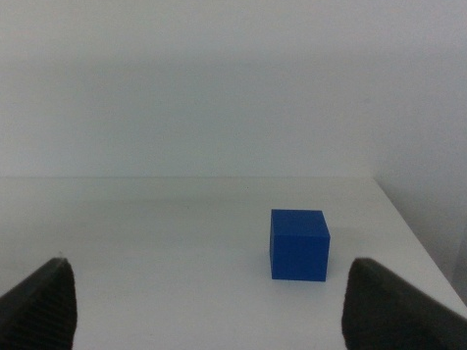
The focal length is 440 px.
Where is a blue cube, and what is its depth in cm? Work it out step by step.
Location: (298, 233)
Edges: (299, 210), (299, 279)
Span in pixels = 279 - 210 = 69 px
Actual span ~ 6.9 cm
Depth = focal length * actual span / span in pixels = 440 * 6.9 / 69 = 44.0 cm
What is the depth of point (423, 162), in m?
0.630
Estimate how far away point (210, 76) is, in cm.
60.8
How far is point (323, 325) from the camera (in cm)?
37.0
